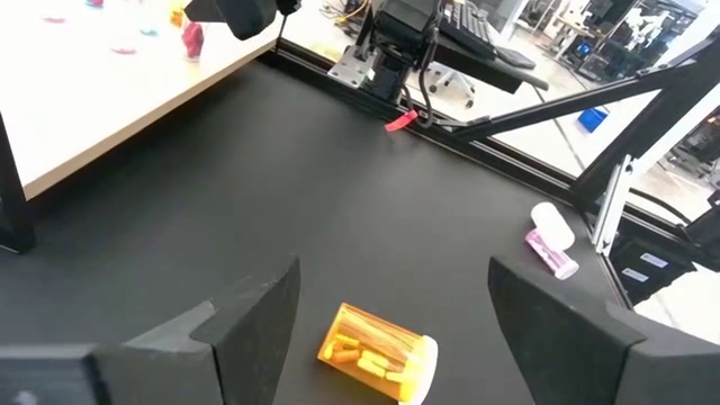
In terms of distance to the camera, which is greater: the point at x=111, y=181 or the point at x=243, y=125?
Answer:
point at x=243, y=125
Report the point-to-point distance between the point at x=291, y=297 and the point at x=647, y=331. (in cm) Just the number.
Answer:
7.6
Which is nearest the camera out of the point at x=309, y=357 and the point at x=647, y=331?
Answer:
point at x=647, y=331
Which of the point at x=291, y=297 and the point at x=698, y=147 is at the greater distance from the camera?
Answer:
point at x=698, y=147
